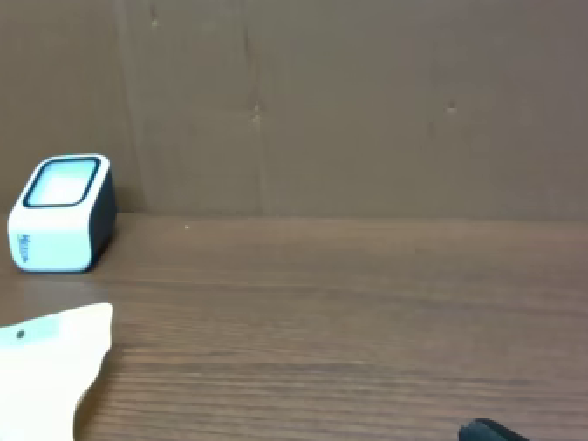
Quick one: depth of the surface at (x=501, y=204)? about 61.2 centimetres
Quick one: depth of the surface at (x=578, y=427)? about 35.2 centimetres
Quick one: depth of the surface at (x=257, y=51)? about 58.9 centimetres
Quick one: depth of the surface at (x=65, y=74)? about 63.8 centimetres
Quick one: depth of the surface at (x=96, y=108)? about 64.8 centimetres
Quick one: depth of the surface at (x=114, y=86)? about 63.1 centimetres
